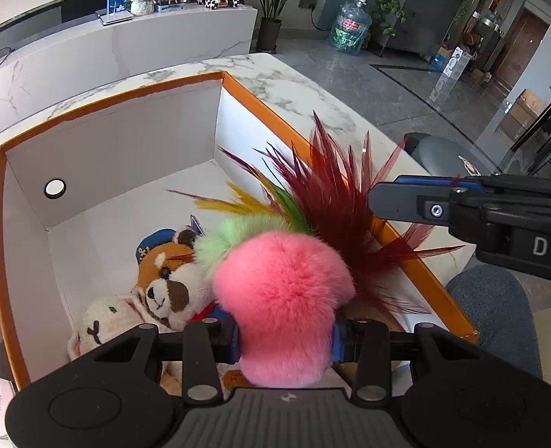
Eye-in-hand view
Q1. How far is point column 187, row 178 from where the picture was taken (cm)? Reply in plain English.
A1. The estimated depth of point column 187, row 178 from the camera is 29.7 centimeters.

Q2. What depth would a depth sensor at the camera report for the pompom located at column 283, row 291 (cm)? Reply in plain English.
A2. The distance from the camera to the pompom located at column 283, row 291 is 10.6 centimeters.

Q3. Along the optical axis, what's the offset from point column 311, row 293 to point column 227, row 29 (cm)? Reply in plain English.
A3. How much farther point column 227, row 29 is than point column 311, row 293 from the camera: 117.5 centimeters.

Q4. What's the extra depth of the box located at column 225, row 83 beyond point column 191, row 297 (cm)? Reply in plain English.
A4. The camera's distance to the box located at column 225, row 83 is greater than its distance to point column 191, row 297 by 7.2 centimeters.

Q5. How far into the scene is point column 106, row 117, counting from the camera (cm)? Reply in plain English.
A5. The picture puts point column 106, row 117 at a depth of 19.7 centimeters.

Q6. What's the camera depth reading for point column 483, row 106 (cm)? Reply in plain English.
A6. The picture puts point column 483, row 106 at a depth of 232.4 centimeters.

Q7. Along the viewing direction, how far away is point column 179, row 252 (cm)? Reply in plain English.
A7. The camera sees point column 179, row 252 at a depth of 18.3 centimeters.

